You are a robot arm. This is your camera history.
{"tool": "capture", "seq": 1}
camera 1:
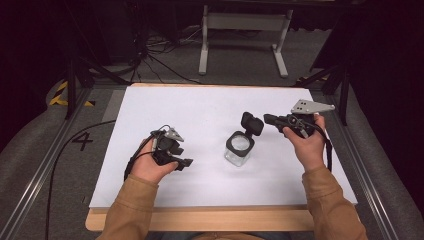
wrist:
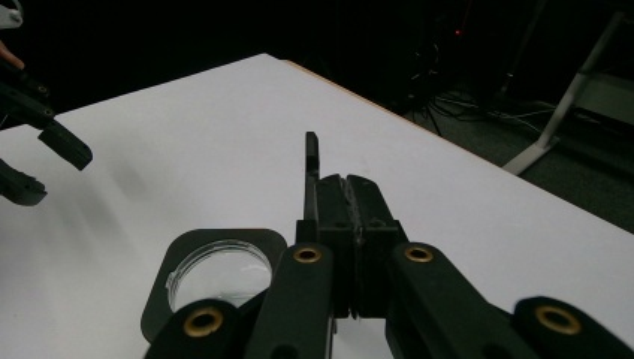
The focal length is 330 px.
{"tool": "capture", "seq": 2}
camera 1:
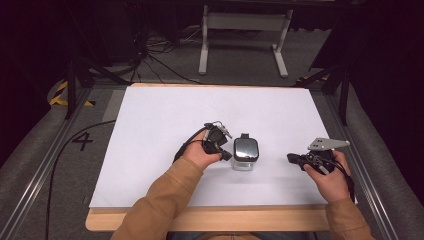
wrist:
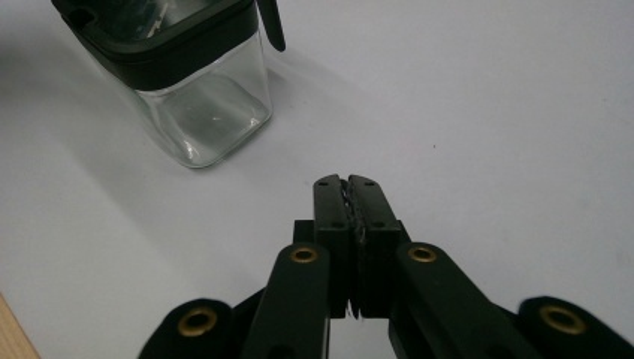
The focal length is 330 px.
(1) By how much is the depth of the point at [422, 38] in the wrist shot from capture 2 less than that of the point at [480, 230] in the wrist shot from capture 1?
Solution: 5.3 cm
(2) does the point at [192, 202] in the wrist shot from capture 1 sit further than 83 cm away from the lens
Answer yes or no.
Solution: no
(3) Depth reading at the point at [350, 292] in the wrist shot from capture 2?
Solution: about 8.2 cm
